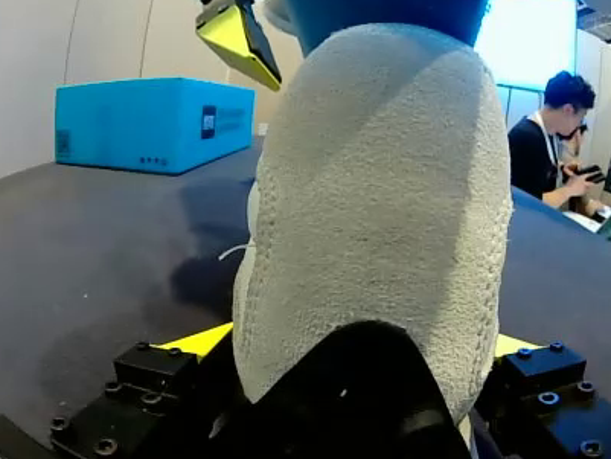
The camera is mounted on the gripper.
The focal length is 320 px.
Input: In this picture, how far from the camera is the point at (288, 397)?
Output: Approx. 7 centimeters.
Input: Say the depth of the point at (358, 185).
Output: Approx. 6 centimeters.
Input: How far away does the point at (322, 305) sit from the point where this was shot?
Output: Approx. 7 centimeters.
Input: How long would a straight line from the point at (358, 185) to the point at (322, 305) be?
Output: Approx. 3 centimeters.
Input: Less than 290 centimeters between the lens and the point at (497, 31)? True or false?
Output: True.
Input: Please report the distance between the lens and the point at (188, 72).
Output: Approx. 235 centimeters.
